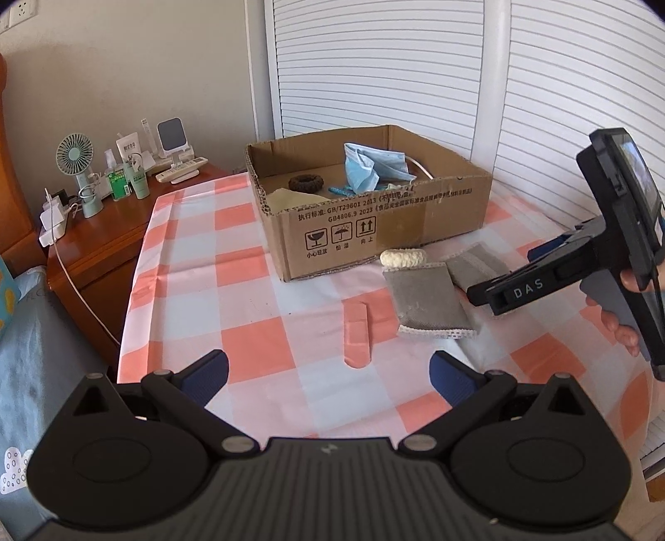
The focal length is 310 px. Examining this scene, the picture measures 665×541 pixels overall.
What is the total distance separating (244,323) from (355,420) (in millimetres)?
125

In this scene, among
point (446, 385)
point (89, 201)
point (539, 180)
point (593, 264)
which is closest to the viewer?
point (446, 385)

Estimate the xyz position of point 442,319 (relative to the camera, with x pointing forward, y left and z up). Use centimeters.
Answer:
(23.3, -9.0, -3.3)

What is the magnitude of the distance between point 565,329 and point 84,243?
2.515ft

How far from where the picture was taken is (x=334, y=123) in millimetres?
793

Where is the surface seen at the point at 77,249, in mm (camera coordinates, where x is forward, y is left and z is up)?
(466, 504, 56)

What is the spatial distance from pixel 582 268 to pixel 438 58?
1.802 feet

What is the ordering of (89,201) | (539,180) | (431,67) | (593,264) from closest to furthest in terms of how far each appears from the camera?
(593,264)
(539,180)
(431,67)
(89,201)

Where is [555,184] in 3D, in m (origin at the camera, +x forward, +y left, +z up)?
(0.408, -0.385, 0.159)

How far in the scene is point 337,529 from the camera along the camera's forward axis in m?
0.04

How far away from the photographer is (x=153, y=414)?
7.9 centimetres

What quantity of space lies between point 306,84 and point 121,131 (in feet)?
1.85

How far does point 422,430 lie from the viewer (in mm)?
63

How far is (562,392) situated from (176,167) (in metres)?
0.79

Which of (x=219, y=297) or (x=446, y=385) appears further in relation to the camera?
(x=219, y=297)

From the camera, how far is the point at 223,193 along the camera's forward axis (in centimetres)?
44.6

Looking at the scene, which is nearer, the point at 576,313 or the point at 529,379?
the point at 529,379

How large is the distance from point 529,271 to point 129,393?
20.8 cm

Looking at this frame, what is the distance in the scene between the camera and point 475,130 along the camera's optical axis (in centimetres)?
47.8

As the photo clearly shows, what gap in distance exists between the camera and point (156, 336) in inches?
9.56

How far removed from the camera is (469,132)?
52.2 cm

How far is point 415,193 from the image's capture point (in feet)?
0.90

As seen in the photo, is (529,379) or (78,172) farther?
(78,172)
